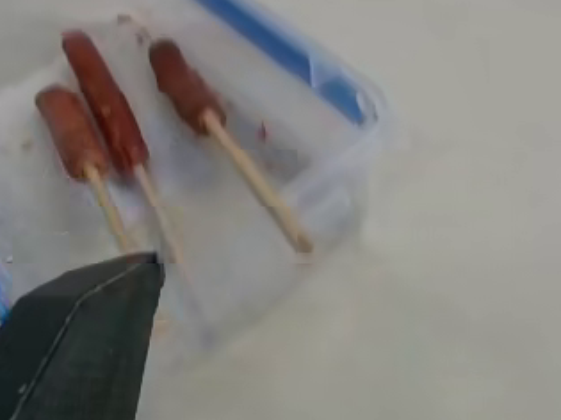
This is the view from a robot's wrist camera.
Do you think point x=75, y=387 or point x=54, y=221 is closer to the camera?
point x=75, y=387

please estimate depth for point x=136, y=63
33.0 cm

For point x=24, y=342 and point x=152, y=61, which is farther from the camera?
point x=152, y=61

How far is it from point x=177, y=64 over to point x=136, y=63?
4.4 cm

